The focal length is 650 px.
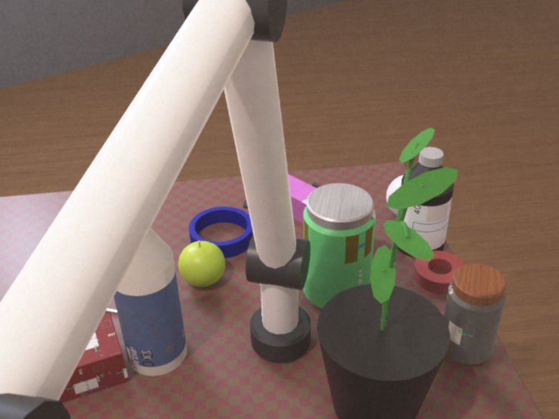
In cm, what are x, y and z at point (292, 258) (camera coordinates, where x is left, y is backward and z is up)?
(-1.3, -68.3, -5.2)

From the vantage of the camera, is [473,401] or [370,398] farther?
[473,401]

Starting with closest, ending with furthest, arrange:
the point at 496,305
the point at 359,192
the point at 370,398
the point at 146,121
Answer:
the point at 146,121 < the point at 370,398 < the point at 496,305 < the point at 359,192

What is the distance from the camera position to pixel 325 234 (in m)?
0.753

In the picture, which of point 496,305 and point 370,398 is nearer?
point 370,398

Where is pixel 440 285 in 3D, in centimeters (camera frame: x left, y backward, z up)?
(-20.8, -84.1, -9.8)

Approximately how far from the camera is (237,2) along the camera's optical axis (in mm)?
420

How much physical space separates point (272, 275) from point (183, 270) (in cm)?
19.4

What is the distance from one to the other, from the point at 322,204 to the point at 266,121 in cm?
26.1

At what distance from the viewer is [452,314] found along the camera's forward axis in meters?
0.722

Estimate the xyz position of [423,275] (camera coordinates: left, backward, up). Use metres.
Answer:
(-0.189, -0.851, -0.086)

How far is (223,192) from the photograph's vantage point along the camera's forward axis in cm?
104.9

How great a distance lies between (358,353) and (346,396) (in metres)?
0.052

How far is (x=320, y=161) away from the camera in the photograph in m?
2.545

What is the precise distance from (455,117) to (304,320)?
2.240 m

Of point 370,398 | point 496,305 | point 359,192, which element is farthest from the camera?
point 359,192

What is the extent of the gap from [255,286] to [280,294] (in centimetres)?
15.7

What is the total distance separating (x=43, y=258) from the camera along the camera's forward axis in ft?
0.945

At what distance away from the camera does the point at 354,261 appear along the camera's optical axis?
30.53 inches

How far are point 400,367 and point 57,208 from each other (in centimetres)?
64.1

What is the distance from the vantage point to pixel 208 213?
3.167 feet

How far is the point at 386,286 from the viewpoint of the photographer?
0.562m
